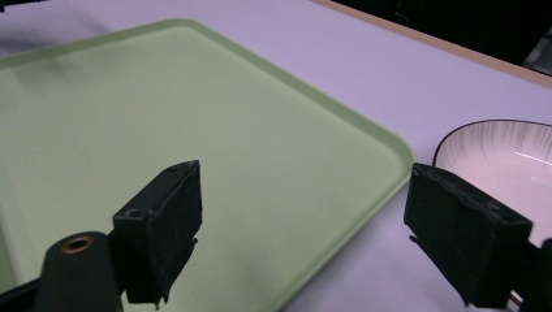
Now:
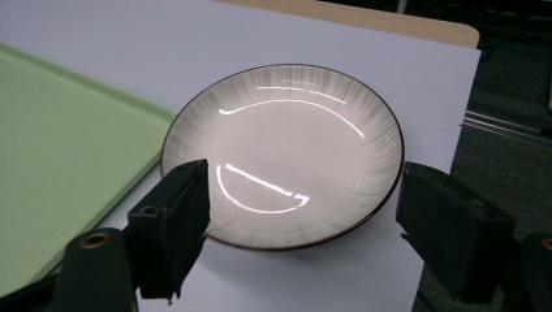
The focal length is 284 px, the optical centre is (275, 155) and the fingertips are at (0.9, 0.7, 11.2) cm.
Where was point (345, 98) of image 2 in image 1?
out of view
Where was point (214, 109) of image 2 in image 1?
[459, 154]
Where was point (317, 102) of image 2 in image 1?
out of view
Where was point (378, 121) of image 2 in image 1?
out of view
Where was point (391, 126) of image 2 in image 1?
out of view
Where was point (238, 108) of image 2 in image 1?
[482, 161]
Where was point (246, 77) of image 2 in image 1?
[499, 127]
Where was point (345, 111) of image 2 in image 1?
out of view
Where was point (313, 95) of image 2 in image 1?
out of view
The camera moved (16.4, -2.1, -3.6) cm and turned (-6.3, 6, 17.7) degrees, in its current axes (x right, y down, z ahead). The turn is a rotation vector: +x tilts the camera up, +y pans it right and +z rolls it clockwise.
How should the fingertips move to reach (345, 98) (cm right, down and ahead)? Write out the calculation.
In image 1: out of view, so can't triangulate
Depth by eye ~ 25.6 cm
Right of the camera = (x - centre x) * depth / focal length = (345 - 275) * 25.6 / 284 = 6.3 cm
Down from the camera = (y - centre y) * depth / focal length = (98 - 155) * 25.6 / 284 = -5.1 cm
From the fingertips = (right, down, depth) - fingertips = (6.3, -5.1, 25.6) - (0.9, 0.7, 11.2) = (5.4, -5.8, 14.4) cm
Between the fingers? no
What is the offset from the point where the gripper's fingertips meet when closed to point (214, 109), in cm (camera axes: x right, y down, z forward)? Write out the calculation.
In image 1: (459, 154)
Lens distortion: small
With the camera's turn undone = (459, 154) rotated by (6.3, -6, -17.7) degrees = (409, 75)
Parallax in x = 409 - 214 = 195 px
Pixels from centre = 409 - 275 = 134 px
Depth = (focal length * move right - pixels from centre * move ahead) / parallax = (284 * 16.4 - 134 * (-3.6)) / 195 = (4657.6 - (-482.4)) / 195 = 5140 / 195 = 26.4 cm
Right of the camera = (x - centre x) * depth / focal length = (214 - 275) * 26.4 / 284 = -5.7 cm
Down from the camera = (y - centre y) * depth / focal length = (109 - 155) * 26.4 / 284 = -4.3 cm
From the fingertips = (right, down, depth) - fingertips = (-5.7, -4.3, 26.4) - (0.9, 0.7, 11.2) = (-6.6, -5.0, 15.2) cm
Between the fingers? no
